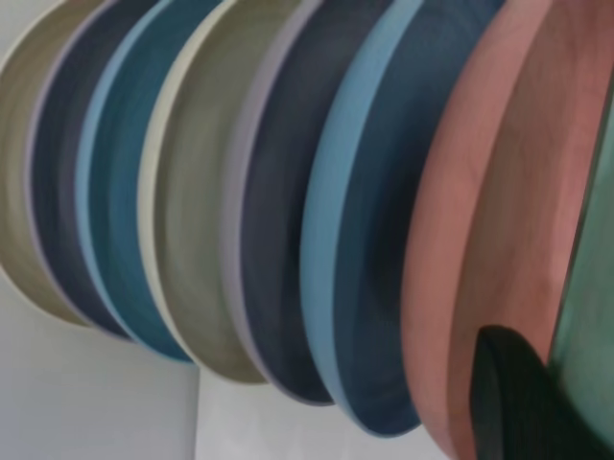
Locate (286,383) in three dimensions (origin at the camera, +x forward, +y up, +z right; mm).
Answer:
(223, -56, -10)

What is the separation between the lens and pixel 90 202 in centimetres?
23.5

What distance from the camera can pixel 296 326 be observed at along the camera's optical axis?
0.722ft

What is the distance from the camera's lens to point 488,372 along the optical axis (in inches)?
4.43

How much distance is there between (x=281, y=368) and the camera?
220mm

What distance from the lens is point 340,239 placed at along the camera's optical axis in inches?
7.19

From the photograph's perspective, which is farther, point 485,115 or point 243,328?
point 243,328

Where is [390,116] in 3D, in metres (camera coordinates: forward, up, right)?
(0.197, 0.041, 0.026)

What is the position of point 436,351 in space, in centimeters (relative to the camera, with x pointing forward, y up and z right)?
(16.4, -3.2, 3.4)

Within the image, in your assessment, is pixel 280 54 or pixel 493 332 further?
pixel 280 54

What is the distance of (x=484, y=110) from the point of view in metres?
0.155

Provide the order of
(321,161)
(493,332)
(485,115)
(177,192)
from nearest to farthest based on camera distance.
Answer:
(493,332) < (485,115) < (321,161) < (177,192)

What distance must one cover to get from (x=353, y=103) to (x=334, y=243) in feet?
0.149

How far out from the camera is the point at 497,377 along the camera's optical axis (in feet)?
0.347

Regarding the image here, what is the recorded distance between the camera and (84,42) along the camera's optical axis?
0.263m

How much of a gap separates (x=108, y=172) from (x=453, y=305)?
151 mm

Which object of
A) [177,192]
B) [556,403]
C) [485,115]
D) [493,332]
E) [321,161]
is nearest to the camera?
[556,403]

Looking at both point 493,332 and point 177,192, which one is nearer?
point 493,332

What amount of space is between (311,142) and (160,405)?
0.326 metres

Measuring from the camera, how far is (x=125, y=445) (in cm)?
45.3

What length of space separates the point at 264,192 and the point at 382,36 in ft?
0.210

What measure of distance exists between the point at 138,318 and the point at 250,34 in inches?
5.02

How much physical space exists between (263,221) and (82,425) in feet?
1.011
